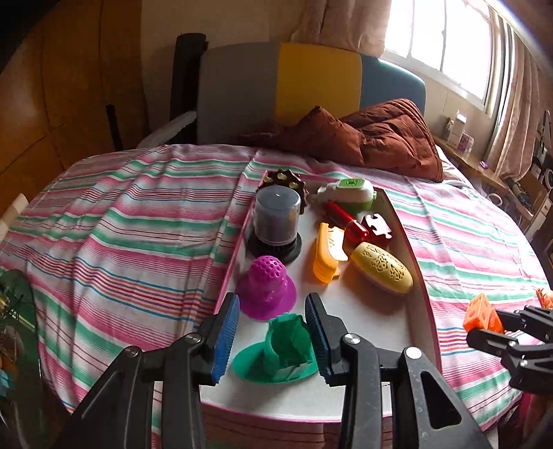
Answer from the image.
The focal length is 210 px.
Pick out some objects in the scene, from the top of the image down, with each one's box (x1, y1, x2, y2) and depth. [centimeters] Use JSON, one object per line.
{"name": "brown puffer jacket", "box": [340, 98, 443, 182], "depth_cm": 41.1}
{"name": "white shallow box", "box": [201, 175, 441, 423], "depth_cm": 17.5}
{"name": "green plastic toy", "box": [316, 178, 377, 215], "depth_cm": 25.2}
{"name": "clear plastic jar", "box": [253, 185, 301, 246], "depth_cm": 18.5}
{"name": "yellow oval case", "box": [350, 242, 413, 294], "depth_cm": 18.8}
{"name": "purple plastic toy", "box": [235, 256, 297, 321], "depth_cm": 16.7}
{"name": "green plastic toy", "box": [232, 313, 318, 383], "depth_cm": 11.2}
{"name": "silver metal piece", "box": [343, 333, 361, 345], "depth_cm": 7.5}
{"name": "silver metal piece", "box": [185, 333, 202, 344], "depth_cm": 7.6}
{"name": "silver metal piece", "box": [124, 346, 139, 358], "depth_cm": 6.3}
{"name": "silver metal piece", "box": [405, 347, 422, 360], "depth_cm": 6.1}

